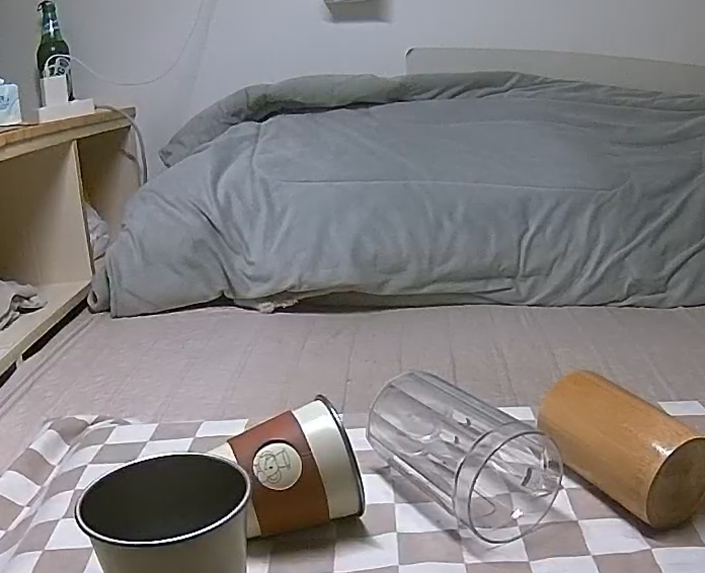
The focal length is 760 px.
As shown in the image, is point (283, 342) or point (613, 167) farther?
point (613, 167)

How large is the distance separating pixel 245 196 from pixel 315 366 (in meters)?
0.367

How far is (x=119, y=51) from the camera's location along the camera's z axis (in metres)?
1.518

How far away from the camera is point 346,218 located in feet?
3.903

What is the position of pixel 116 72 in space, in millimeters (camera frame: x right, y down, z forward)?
(-494, -476, 1528)

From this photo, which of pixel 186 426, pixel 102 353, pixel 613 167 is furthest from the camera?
pixel 613 167

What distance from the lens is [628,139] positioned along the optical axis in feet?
4.435

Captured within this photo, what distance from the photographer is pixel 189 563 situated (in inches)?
12.18

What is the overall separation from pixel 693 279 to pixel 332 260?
1.969ft

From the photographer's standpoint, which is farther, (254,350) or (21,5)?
(21,5)

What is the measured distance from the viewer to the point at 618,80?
4.963 ft

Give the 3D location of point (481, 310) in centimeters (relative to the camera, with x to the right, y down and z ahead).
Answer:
(20.2, 3.5, 118.2)

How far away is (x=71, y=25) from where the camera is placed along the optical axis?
1.499 metres

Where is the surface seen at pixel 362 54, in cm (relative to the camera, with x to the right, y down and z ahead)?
(1.7, -48.8, 152.7)

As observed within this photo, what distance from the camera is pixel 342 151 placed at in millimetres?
1289

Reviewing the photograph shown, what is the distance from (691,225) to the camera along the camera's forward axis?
122.6 centimetres

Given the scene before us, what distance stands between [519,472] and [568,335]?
564 millimetres

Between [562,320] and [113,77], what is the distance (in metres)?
1.046

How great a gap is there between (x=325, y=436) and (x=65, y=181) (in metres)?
0.950

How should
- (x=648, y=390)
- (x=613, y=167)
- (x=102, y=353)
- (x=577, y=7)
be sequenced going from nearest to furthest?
(x=648, y=390), (x=102, y=353), (x=613, y=167), (x=577, y=7)

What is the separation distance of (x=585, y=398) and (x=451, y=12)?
1.187 meters

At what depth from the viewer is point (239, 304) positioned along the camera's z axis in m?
1.215

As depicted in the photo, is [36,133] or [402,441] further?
[36,133]
